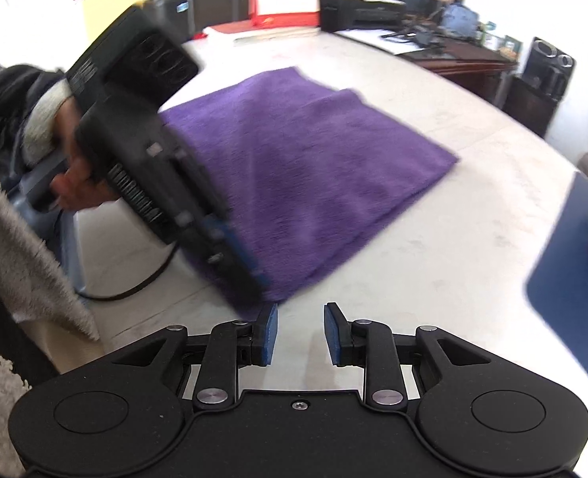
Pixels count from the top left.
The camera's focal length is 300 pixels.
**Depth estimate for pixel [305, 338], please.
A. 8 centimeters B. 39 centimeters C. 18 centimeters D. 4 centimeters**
C

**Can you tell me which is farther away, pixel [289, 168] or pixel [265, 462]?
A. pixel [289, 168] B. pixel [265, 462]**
A

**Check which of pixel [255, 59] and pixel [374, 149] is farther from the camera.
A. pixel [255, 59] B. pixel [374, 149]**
A

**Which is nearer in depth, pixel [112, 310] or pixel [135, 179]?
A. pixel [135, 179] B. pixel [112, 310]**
A

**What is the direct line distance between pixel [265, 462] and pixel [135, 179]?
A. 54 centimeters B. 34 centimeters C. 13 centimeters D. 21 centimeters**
C

